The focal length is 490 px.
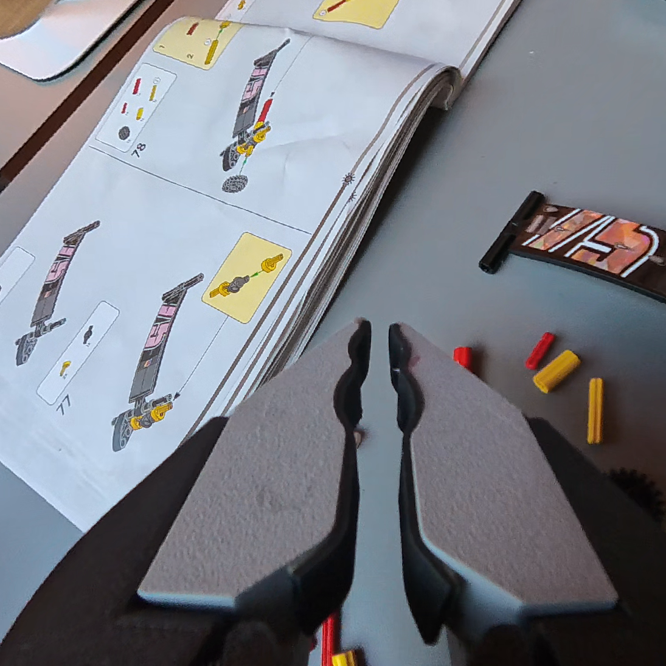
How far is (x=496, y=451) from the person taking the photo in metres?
0.083

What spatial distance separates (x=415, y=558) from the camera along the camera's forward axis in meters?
0.069

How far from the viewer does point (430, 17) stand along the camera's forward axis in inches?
10.93

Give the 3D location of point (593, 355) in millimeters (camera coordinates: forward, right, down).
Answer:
(170, 96, 9)

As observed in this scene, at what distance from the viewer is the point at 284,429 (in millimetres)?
93

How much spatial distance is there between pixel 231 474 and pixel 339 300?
0.145 m

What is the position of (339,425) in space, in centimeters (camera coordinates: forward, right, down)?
(9.3, 0.2, 1.8)

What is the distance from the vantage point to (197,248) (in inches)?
9.88

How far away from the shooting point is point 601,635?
0.178 feet

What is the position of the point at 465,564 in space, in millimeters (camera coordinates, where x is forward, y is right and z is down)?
(64, 19, 33)

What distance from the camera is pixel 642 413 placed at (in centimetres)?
15.5

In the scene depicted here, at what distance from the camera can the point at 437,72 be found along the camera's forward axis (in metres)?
0.230

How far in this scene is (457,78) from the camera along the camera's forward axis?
0.803 ft
